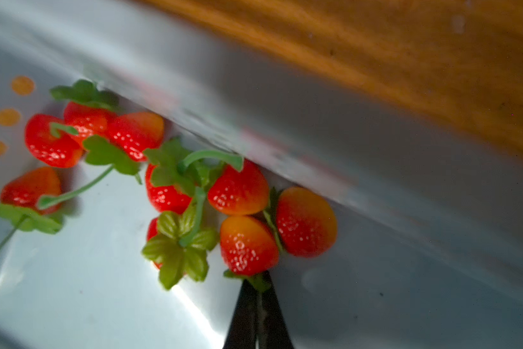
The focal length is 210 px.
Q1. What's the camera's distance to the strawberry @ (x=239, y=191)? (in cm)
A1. 8.7 cm

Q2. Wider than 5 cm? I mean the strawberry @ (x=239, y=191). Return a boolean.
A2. false

